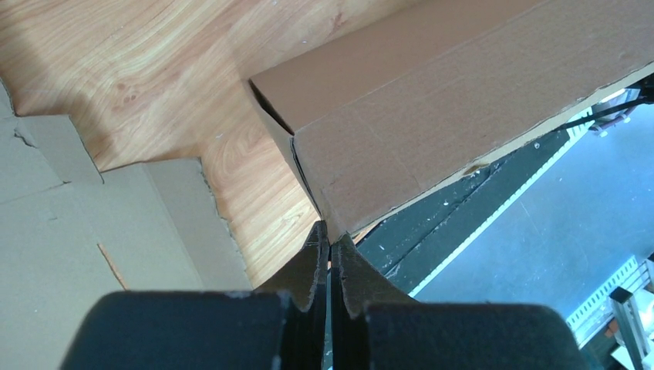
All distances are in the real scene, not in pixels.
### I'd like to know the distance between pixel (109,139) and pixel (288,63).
16.5 cm

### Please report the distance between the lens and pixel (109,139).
27.8 cm

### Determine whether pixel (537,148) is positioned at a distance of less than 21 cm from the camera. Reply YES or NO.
NO

